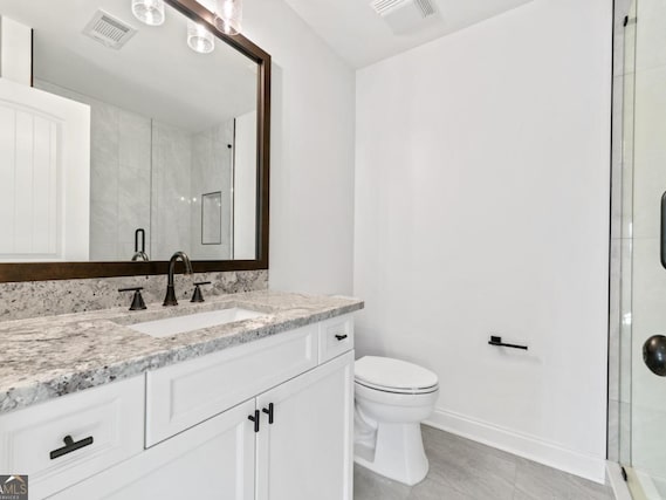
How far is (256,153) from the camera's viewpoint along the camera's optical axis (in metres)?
1.61

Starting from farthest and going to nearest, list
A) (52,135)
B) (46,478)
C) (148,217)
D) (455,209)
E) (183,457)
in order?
(455,209), (148,217), (52,135), (183,457), (46,478)

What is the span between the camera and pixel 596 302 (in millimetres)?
1599

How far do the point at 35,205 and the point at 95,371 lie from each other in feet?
2.20

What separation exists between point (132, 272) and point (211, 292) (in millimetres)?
326

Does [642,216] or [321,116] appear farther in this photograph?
[321,116]

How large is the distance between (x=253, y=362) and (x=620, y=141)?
1855mm

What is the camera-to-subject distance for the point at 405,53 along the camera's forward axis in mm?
2158

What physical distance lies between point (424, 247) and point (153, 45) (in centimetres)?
170

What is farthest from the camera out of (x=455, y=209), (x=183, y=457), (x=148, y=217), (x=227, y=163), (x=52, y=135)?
(x=455, y=209)

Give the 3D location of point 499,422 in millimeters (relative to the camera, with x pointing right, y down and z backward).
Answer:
(924, 958, -1839)

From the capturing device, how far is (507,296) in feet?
5.97

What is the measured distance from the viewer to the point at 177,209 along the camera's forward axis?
1303 millimetres

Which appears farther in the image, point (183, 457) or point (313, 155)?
point (313, 155)

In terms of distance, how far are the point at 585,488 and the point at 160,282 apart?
6.83 ft

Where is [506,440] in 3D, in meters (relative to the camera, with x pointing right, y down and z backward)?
(0.95, 1.04, -1.81)

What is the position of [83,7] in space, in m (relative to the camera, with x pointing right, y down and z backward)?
(-0.82, -0.80, -1.06)

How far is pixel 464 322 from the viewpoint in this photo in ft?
6.36

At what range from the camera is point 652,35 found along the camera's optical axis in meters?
1.28

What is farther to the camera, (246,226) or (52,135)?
(246,226)

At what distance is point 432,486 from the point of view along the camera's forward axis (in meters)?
1.52

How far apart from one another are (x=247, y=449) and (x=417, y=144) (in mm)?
1901

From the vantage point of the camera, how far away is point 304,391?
1.05m
